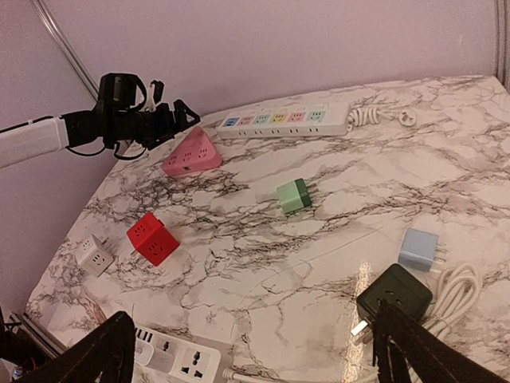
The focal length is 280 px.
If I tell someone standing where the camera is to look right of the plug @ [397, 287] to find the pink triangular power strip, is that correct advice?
no
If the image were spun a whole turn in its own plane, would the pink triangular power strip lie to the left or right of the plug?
left
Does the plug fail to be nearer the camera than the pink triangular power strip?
no
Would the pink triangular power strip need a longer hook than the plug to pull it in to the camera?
yes
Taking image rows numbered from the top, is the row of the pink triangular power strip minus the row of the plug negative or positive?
negative
